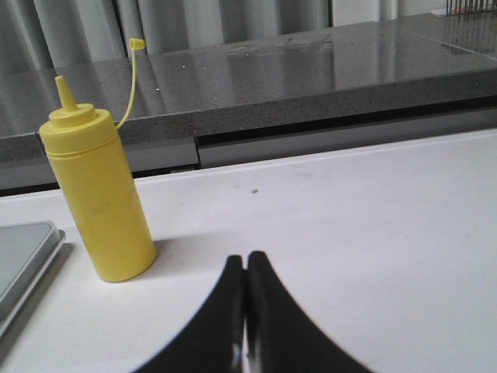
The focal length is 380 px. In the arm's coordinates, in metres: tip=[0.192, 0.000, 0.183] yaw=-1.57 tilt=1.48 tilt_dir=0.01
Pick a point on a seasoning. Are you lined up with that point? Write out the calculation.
Seasoning: at (100, 203)
Spot straight below the gripper: below the picture
Gap right in the picture ≈ -0.143 m
Gap up in the picture ≈ 0.200 m
Picture right, in the arm's axes = (cos(yaw), sin(yaw)) = (cos(-1.57), sin(-1.57)) = (0.001, -1.000)
Picture up, in the arm's axes = (-sin(yaw), cos(yaw)) = (1.000, 0.001)
Move = gap right × picture right + gap up × picture up = -0.143 × (0.001, -1.000) + 0.200 × (1.000, 0.001) = (0.200, 0.143) m
Target = tip + move = (0.192, 0.000) + (0.200, 0.143) = (0.392, 0.143) m
Length of the move = √(0.200² + 0.143²) = 0.246 m
Lined up (within 0.02 m)? 0.246 ≥ 0.02, so no
